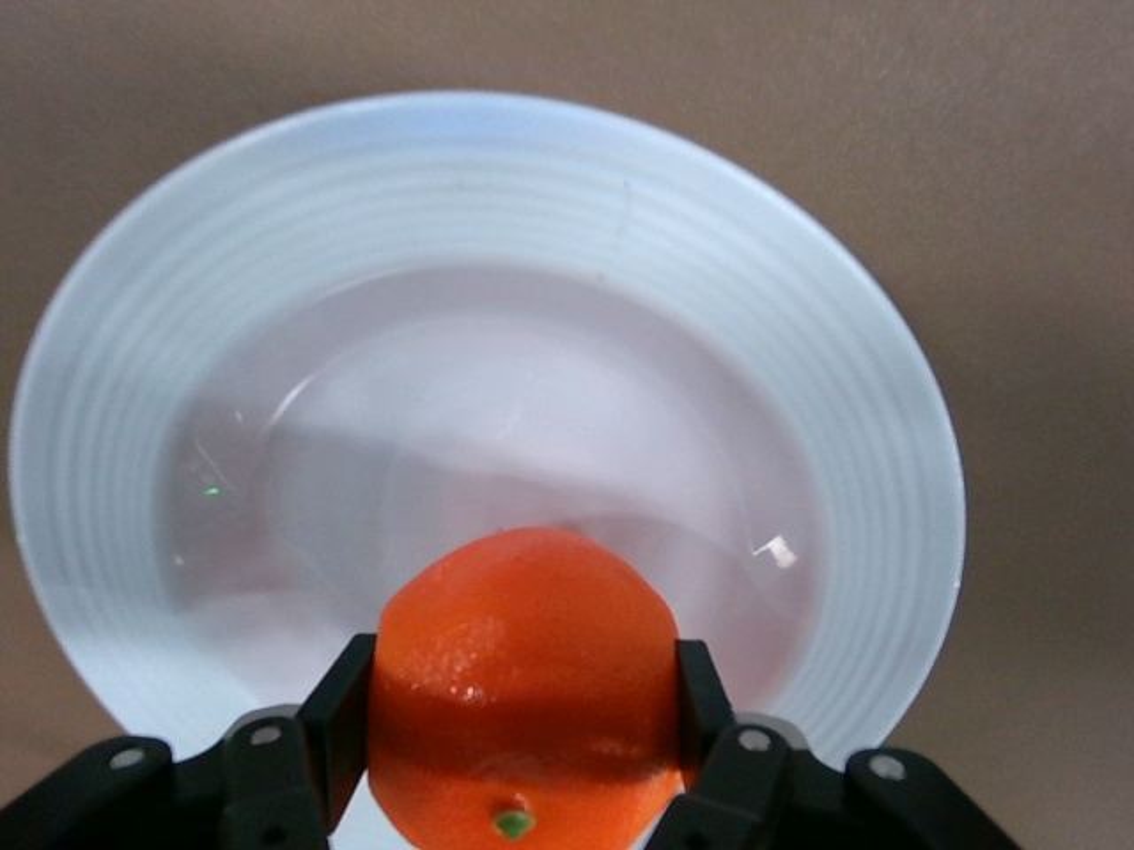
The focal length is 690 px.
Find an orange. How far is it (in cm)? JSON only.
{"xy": [525, 680], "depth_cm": 12.8}
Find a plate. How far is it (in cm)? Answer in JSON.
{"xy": [403, 326], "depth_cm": 16.3}
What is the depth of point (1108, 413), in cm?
17.0
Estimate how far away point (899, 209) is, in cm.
15.2
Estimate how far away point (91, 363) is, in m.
0.157
